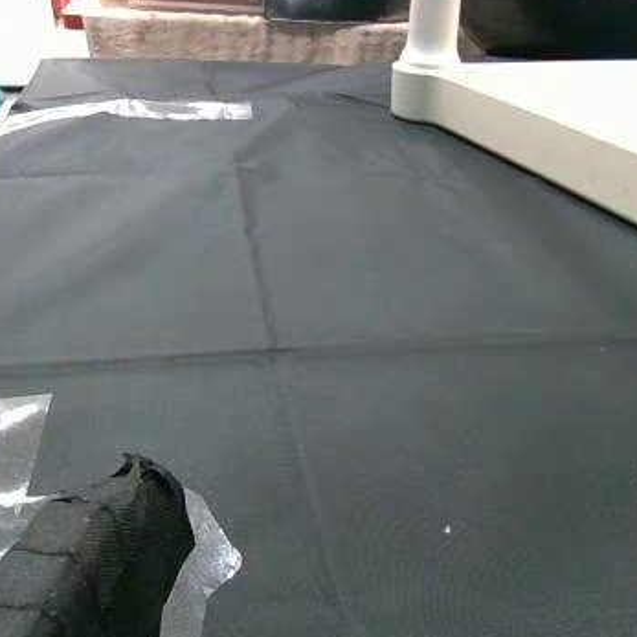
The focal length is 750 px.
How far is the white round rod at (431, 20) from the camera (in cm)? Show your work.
True size ≈ 3.6 cm
Opposite edges: (409, 20), (457, 21)
Size in the image = √((457 − 409)² + (21 − 20)²) = 48 px
Depth = focal length × true size / size in the image = 750 × 3.6 / 48 = 56.2 cm
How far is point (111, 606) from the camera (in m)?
0.078
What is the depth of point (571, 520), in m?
0.209
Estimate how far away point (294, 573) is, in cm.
18.6
